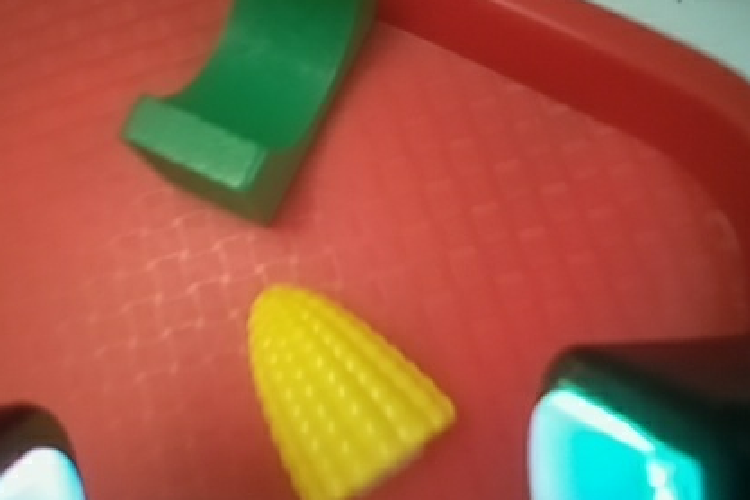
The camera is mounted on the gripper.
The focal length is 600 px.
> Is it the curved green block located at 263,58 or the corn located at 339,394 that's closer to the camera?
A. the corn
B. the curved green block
A
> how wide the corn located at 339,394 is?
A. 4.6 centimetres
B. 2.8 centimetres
B
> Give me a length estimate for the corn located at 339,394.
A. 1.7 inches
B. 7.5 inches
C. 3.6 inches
A
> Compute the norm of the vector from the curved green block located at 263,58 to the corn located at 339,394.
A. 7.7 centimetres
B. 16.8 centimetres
A
